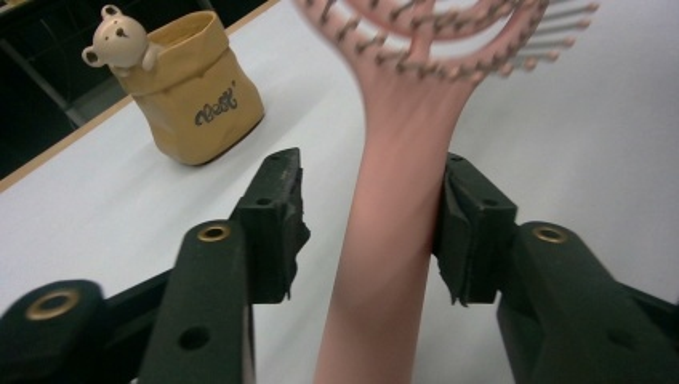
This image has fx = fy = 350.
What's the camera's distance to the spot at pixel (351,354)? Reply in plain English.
The distance from the camera to the spot at pixel (351,354) comes out to 90 millimetres.
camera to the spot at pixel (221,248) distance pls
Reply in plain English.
The depth of the spot at pixel (221,248) is 72 millimetres.
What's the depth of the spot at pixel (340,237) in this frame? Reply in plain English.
Relative to the camera, the spot at pixel (340,237) sits at a depth of 173 millimetres.
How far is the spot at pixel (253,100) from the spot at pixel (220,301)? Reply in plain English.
Measured in 3D, the distance from the spot at pixel (253,100) to the spot at pixel (220,301) is 221 millimetres.
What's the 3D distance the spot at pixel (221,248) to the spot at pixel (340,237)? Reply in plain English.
Taking depth into account, the spot at pixel (221,248) and the spot at pixel (340,237) are 105 millimetres apart.
